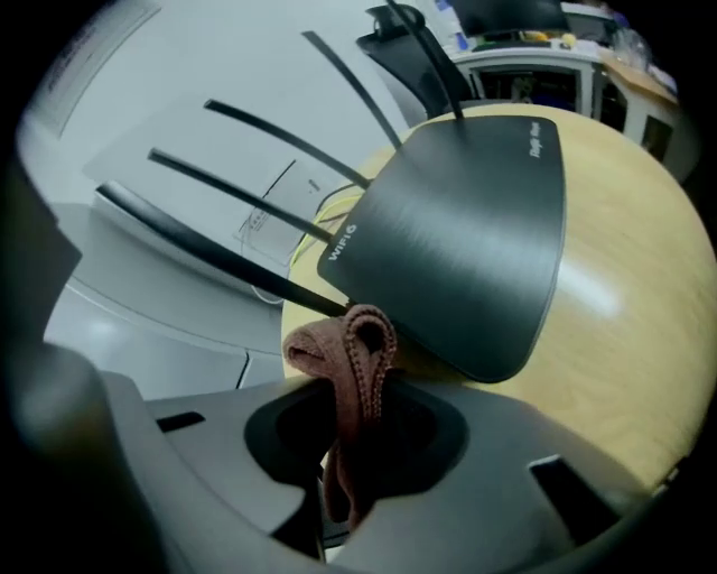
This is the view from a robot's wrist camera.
Input: For this image, determine the depth of the router @ (x=465, y=242). No need to be exact. Reply in plain English.
Output: Around 89 millimetres.
Input: Which of these is closer to the viewer: the spot at (x=481, y=359) or the spot at (x=467, y=249)? Reply in plain English.
Output: Should be the spot at (x=481, y=359).
Input: Which is at a greater distance from the camera, the spot at (x=469, y=247) or the spot at (x=362, y=257)? Reply in plain English.
Output: That would be the spot at (x=362, y=257).
Input: How far apart, point to point, are the spot at (x=419, y=243) and the spot at (x=481, y=359)? No need to be exact. Reply in plain English.
Output: Just about 77 millimetres.
Input: Determine whether the brown cloth @ (x=350, y=348) or the spot at (x=324, y=166) is closer to the camera. Reply in plain English.
Output: The nearer one is the brown cloth @ (x=350, y=348).
Input: How far is the spot at (x=419, y=243) from where the picture was taken? No need to be exact. Reply in plain English.
Output: It's roughly 108 millimetres from the lens.
Input: Find the real distance, not the image one, between the router @ (x=465, y=242) and the spot at (x=467, y=249). No need to be exact. Reply in plain English.
Output: Roughly 5 millimetres.
Input: Let me check the distance from the brown cloth @ (x=350, y=348) to the spot at (x=452, y=215). No need to be exact. Reply in plain English.
Output: Best guess: 106 millimetres.
